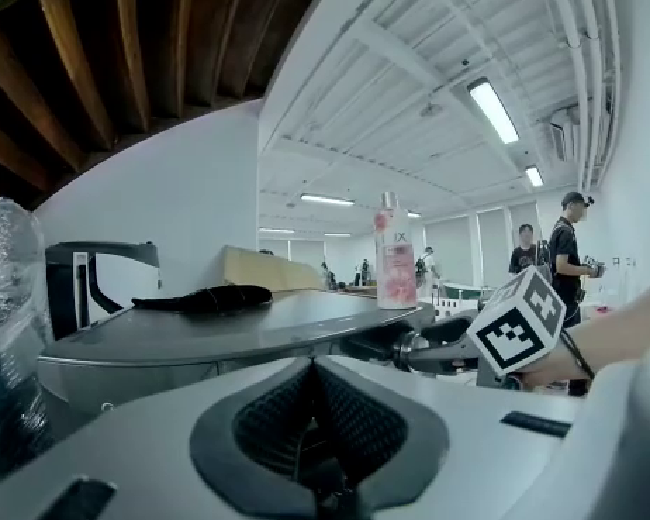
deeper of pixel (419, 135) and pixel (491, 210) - Pixel (491, 210).
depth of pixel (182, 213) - 1.31 metres.
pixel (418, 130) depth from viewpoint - 2.38 metres.
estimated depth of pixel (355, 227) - 6.07 metres.
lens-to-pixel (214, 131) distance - 1.42 metres.
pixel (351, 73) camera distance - 1.52 metres.
